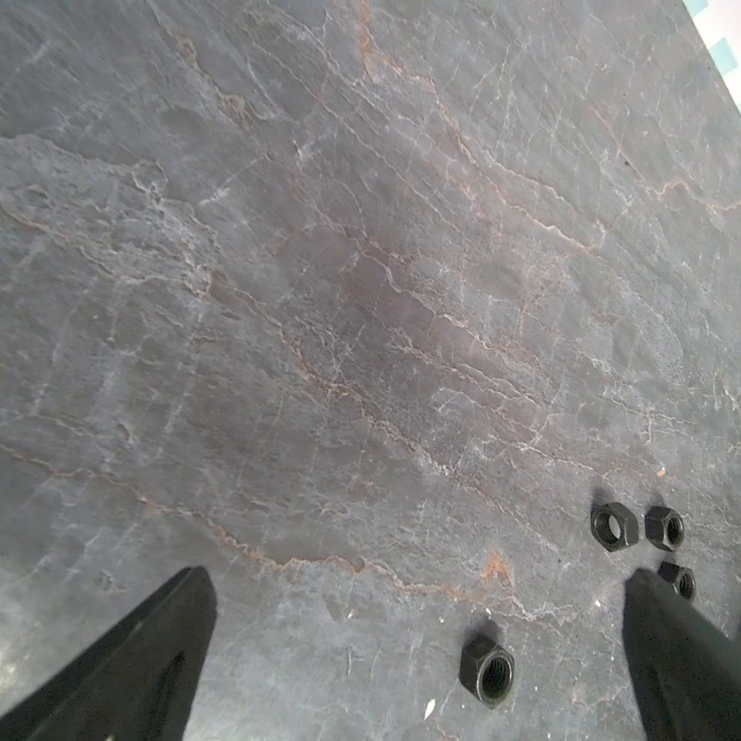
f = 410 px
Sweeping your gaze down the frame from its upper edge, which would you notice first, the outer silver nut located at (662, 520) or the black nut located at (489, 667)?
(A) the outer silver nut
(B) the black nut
A
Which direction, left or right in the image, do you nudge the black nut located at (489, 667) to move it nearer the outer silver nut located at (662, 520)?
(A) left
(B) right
B
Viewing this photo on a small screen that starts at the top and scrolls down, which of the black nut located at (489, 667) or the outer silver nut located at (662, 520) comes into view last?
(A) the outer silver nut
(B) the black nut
B
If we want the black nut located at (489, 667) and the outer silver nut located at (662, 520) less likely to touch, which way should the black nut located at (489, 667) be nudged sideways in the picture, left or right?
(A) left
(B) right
A
